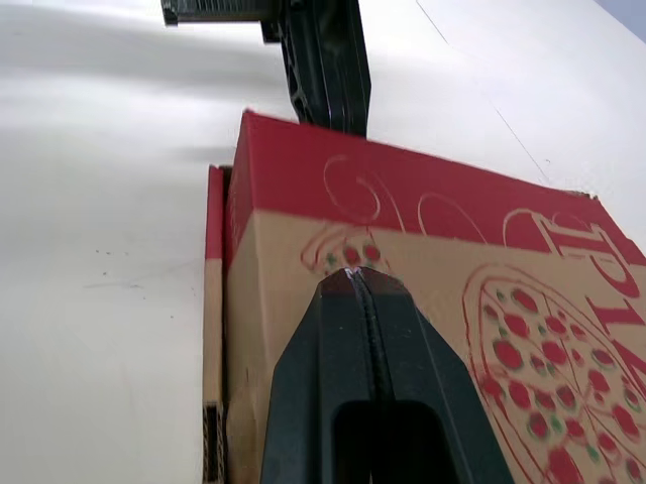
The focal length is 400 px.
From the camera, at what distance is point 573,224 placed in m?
0.184

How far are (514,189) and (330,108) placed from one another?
0.303 ft

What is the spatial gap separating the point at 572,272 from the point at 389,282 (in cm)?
12.4

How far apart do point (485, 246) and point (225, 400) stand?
102 mm

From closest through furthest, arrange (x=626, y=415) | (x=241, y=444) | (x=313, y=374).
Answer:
(x=313, y=374), (x=241, y=444), (x=626, y=415)

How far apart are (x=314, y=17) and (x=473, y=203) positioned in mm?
92

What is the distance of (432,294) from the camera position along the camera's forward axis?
0.397 feet

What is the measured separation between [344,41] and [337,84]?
0.61 inches

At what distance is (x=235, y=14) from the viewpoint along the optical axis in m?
0.155

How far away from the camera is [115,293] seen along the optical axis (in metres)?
0.165

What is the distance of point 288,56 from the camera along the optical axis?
15.0 centimetres

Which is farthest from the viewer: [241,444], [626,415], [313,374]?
[626,415]

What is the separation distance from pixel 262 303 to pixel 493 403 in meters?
0.068

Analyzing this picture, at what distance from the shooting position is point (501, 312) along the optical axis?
0.128 metres

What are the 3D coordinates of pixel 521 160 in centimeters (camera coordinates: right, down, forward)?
(15.1, -6.3, 30.1)

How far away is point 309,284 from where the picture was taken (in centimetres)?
10.3

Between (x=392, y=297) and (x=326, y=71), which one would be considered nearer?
(x=392, y=297)

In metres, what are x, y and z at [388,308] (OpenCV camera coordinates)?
(0.011, 0.012, 0.071)

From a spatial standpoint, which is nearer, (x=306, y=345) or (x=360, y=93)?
(x=306, y=345)

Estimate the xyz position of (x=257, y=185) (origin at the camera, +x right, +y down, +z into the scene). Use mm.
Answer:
(-20, -17, 115)

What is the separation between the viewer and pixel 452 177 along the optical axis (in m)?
0.158

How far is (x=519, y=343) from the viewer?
12.3 cm

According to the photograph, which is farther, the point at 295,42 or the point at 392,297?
the point at 295,42
